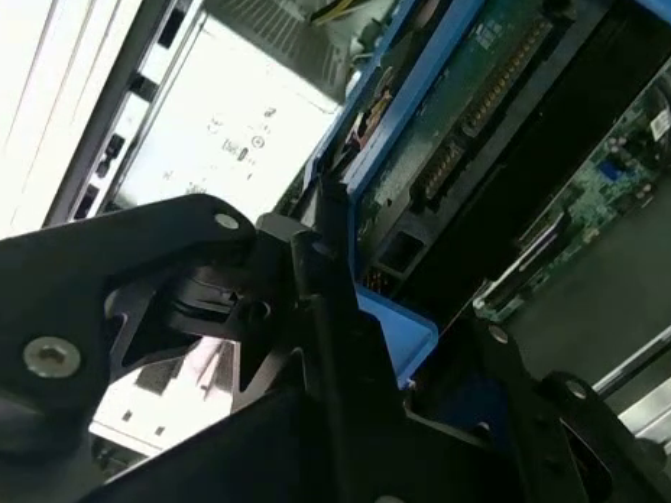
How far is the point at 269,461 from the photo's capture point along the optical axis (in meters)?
0.07

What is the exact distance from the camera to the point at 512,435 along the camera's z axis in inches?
3.46

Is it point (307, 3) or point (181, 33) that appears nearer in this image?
point (181, 33)

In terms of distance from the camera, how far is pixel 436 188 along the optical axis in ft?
0.39

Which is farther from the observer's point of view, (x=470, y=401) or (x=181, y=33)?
(x=181, y=33)

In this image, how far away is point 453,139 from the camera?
0.12m

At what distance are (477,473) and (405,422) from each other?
0.02 metres

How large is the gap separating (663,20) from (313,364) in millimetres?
82

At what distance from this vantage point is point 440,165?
11.8 centimetres

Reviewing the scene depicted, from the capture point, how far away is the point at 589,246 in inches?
18.57

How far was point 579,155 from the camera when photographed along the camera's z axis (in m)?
0.11

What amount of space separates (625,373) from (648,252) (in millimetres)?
100

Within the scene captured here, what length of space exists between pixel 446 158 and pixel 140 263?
63 mm

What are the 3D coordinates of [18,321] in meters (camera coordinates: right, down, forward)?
(-0.038, 0.009, 0.069)

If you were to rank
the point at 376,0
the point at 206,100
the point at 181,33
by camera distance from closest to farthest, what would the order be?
1. the point at 181,33
2. the point at 206,100
3. the point at 376,0

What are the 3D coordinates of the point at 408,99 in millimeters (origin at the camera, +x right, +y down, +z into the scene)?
(18, -38, 143)

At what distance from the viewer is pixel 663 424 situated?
608 millimetres

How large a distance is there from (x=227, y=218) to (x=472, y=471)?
0.06m

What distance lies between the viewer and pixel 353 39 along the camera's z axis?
1.347ft

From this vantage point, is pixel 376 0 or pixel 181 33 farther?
pixel 376 0

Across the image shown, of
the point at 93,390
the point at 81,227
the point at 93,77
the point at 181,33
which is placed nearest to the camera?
the point at 93,390

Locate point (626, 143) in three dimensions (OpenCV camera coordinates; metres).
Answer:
(0.218, -0.081, 0.428)

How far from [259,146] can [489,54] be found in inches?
7.80
